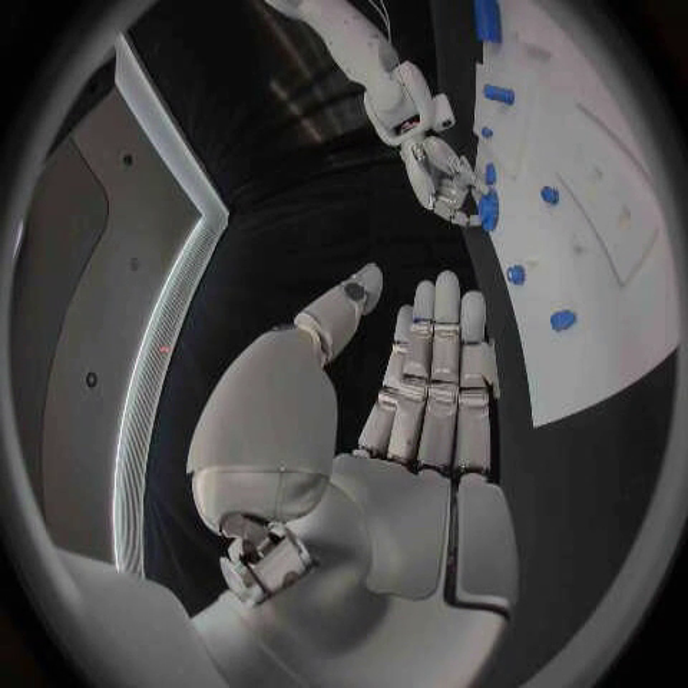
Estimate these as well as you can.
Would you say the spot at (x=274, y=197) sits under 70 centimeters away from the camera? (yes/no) no
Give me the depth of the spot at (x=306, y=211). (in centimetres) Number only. 114.8
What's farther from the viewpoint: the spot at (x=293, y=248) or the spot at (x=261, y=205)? spot at (x=261, y=205)
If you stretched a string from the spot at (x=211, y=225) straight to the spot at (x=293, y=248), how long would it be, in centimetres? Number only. 99.9
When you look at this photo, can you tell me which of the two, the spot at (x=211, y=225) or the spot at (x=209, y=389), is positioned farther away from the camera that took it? spot at (x=211, y=225)
